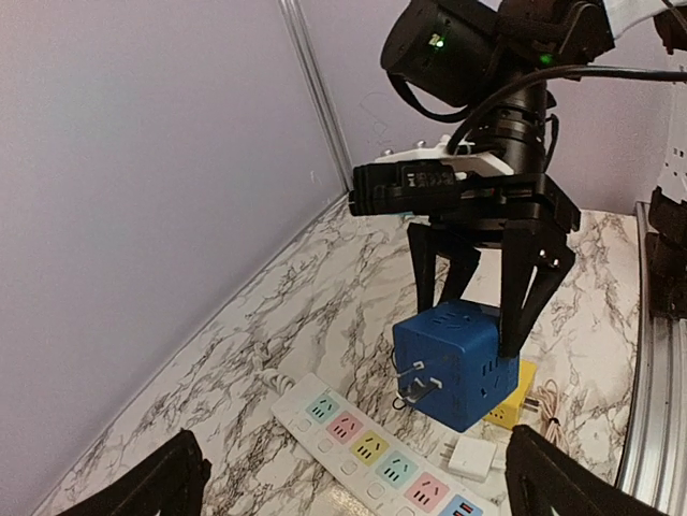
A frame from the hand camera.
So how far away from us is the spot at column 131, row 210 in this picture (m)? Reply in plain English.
Relative to the camera, the spot at column 131, row 210 sits at a depth of 0.552 m.

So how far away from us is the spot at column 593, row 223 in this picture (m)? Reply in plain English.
Relative to the camera, the spot at column 593, row 223 sits at a depth of 0.576 m.

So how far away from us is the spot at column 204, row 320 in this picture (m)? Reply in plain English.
Relative to the camera, the spot at column 204, row 320 sits at a depth of 0.704 m.

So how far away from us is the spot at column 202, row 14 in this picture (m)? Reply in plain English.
Relative to the camera, the spot at column 202, row 14 sits at a depth of 0.571 m.

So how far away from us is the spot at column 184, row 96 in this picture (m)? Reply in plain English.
Relative to the camera, the spot at column 184, row 96 sits at a depth of 0.590 m.

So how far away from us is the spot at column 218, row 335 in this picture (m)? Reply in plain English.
Relative to the camera, the spot at column 218, row 335 sits at a depth of 0.638 m.

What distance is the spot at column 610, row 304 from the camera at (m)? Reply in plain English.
In this image, the depth of the spot at column 610, row 304 is roughly 0.429 m.

